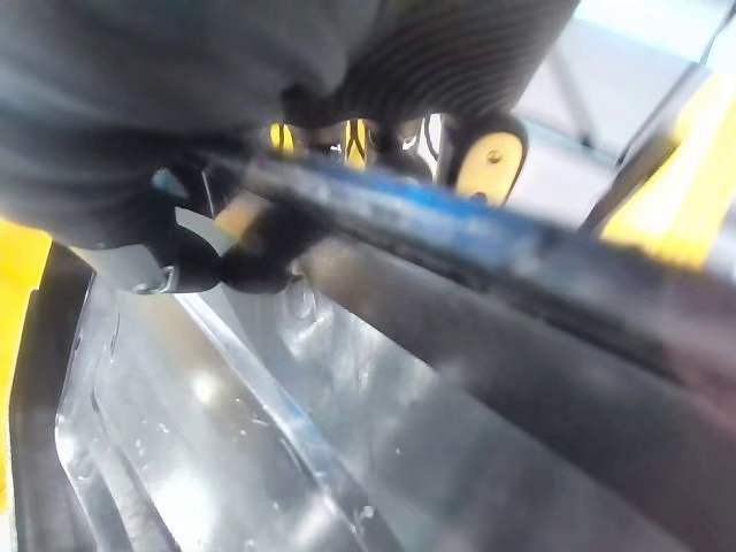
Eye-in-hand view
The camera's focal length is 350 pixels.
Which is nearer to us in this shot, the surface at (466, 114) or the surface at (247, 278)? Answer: the surface at (466, 114)
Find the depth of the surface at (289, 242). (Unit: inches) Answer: 3 inches
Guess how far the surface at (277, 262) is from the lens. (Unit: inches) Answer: 3 inches
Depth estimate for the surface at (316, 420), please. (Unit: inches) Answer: 4 inches
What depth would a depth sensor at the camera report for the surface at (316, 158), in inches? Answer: 3 inches
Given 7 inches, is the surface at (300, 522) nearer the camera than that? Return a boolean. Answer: true
